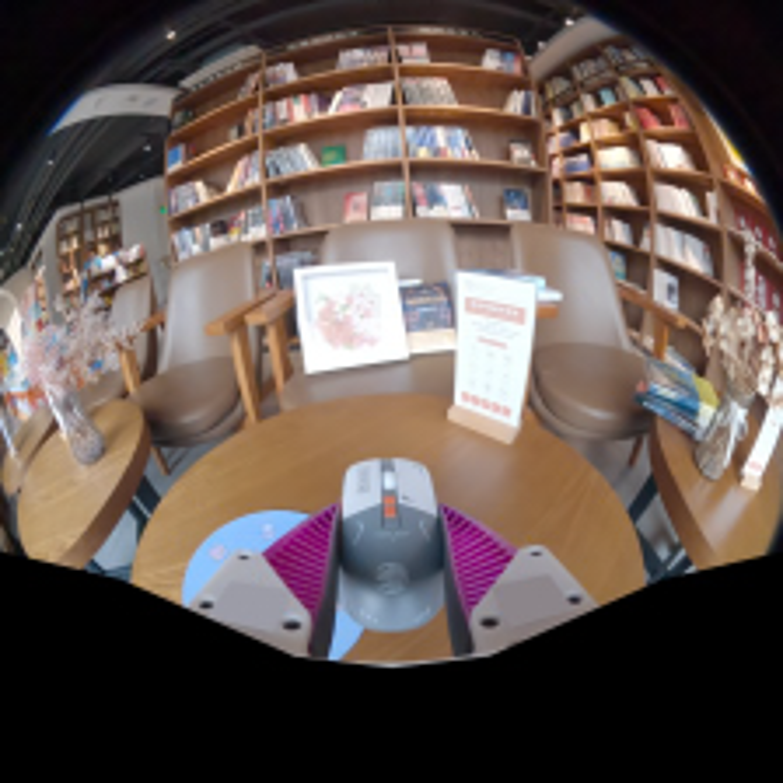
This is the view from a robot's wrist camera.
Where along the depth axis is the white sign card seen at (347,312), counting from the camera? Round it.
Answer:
About 32 inches from the camera.
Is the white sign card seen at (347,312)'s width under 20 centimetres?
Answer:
nope
